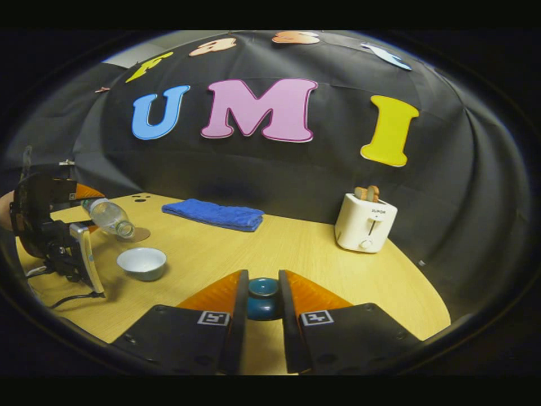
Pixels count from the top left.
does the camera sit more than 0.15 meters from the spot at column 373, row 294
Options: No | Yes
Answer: Yes
